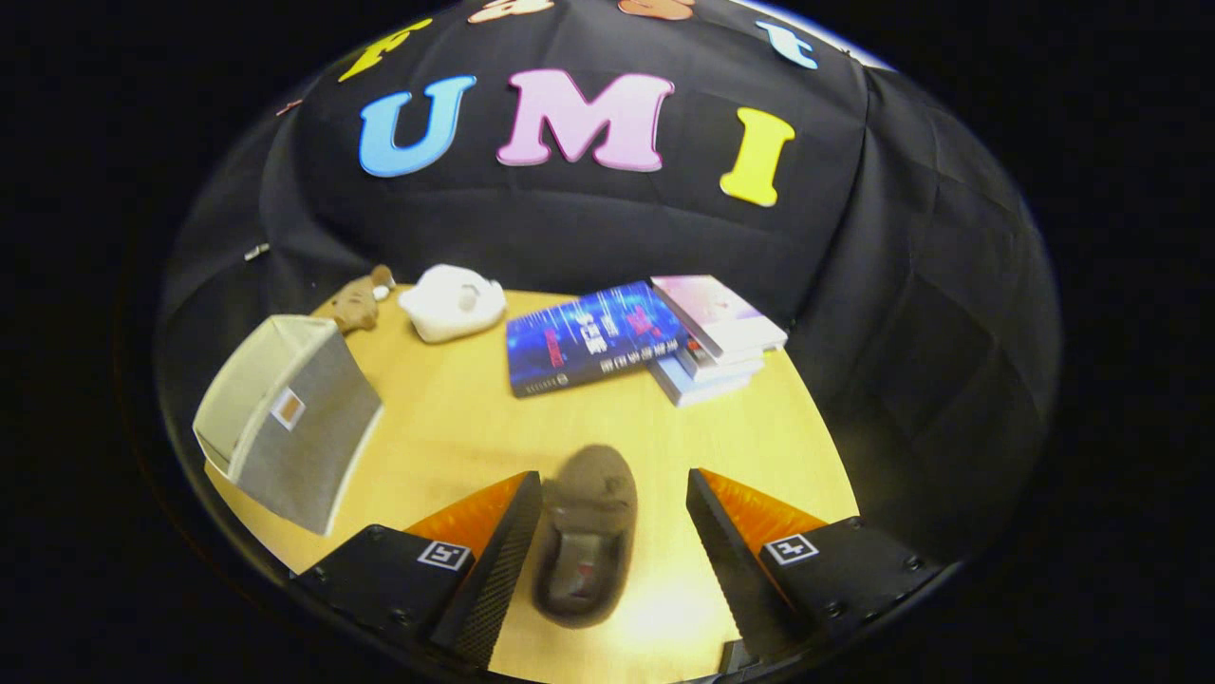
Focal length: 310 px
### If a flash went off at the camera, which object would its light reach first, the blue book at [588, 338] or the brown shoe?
the brown shoe

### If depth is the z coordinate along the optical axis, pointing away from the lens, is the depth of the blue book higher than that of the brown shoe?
yes

